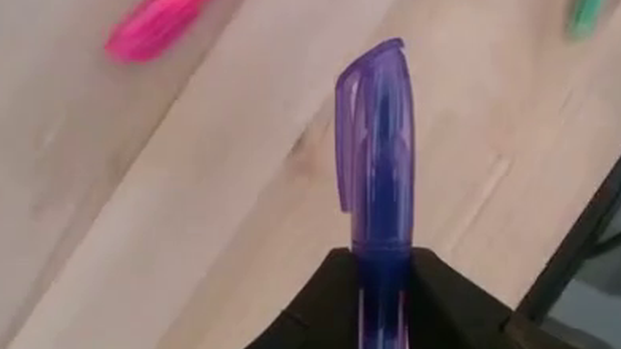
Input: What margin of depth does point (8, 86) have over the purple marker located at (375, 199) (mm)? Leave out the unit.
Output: 79
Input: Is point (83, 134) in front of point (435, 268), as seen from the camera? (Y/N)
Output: N
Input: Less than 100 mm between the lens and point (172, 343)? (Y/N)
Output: N
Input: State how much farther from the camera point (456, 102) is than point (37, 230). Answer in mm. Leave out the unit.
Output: 36
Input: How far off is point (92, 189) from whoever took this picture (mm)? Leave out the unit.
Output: 188
